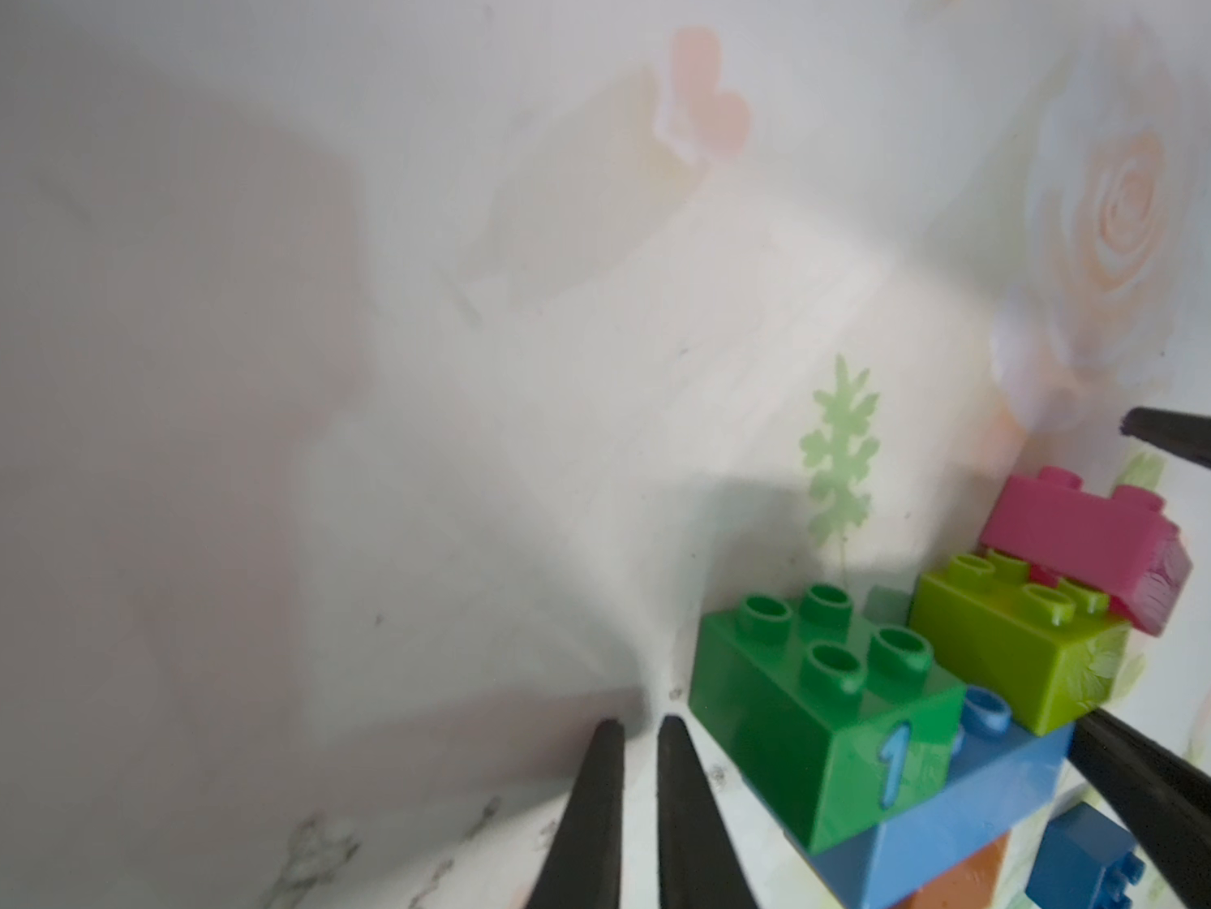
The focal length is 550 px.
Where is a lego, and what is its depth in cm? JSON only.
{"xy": [827, 704], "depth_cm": 8.1}
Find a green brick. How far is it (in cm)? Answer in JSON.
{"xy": [1032, 643], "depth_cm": 11.1}
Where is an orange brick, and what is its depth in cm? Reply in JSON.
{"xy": [951, 899], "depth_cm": 10.9}
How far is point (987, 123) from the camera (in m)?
0.111
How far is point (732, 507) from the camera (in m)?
0.100
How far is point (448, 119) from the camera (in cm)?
6.5
